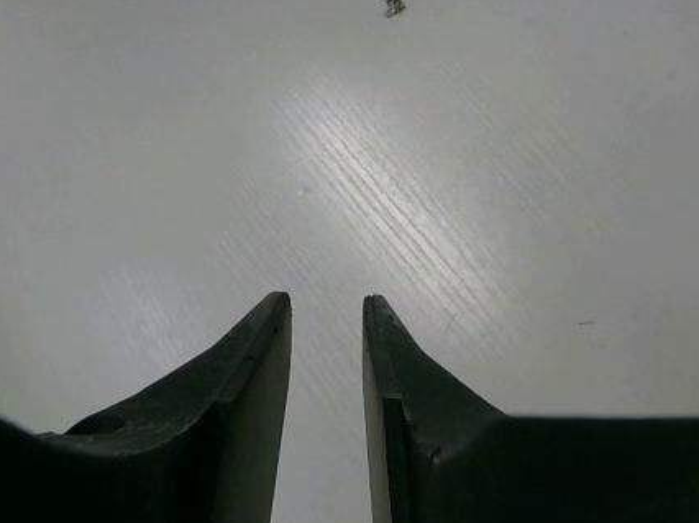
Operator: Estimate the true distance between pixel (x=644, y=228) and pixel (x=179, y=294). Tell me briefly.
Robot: approx 23.5 cm
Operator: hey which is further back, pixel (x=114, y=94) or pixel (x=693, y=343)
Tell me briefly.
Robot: pixel (x=114, y=94)
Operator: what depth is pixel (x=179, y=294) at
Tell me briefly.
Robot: 35.0 cm, roughly.
